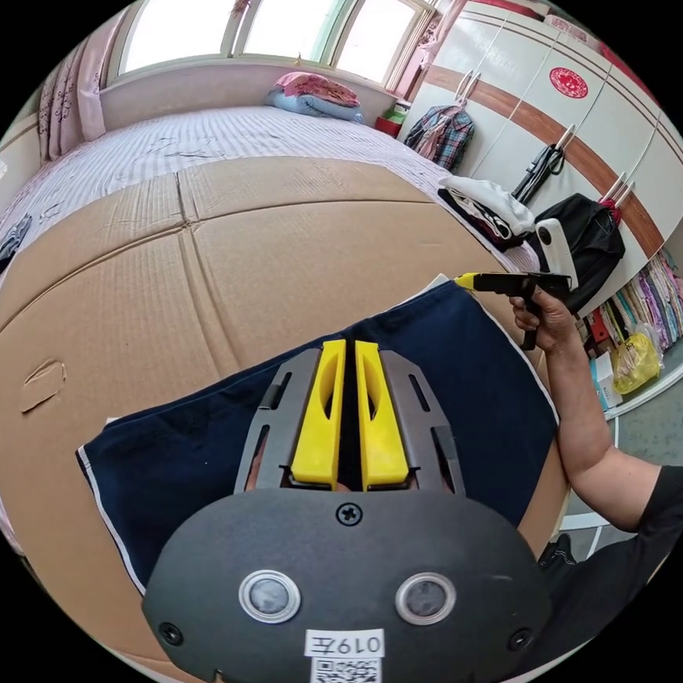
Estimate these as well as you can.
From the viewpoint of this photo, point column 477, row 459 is 26.7 cm away.
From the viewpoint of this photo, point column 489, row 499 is 24.0 cm away.
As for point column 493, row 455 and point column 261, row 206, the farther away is point column 261, row 206.
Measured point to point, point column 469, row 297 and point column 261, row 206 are 52.0 cm apart.
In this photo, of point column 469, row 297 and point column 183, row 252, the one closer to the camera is point column 183, row 252.
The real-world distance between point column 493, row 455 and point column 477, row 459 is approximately 4.6 cm.
